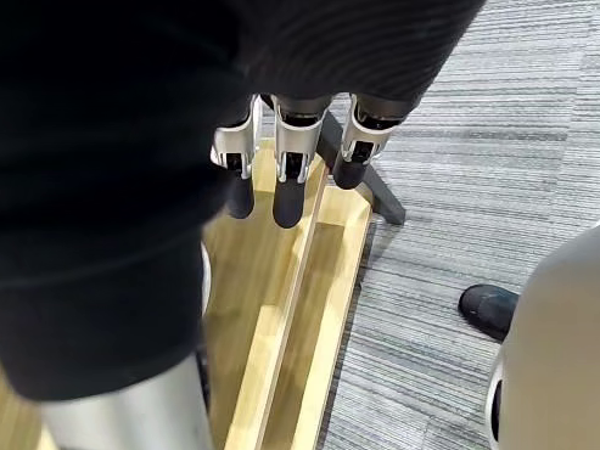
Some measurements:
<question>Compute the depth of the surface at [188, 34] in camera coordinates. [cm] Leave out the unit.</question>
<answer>4.1</answer>
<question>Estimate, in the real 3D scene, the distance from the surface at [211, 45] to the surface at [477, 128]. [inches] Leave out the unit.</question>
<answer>22.3</answer>
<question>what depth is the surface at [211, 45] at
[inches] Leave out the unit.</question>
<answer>1.8</answer>
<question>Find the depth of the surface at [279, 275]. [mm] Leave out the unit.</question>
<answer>332</answer>
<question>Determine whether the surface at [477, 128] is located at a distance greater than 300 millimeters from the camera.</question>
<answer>yes</answer>
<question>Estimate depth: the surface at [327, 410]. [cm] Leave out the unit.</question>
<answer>54.9</answer>
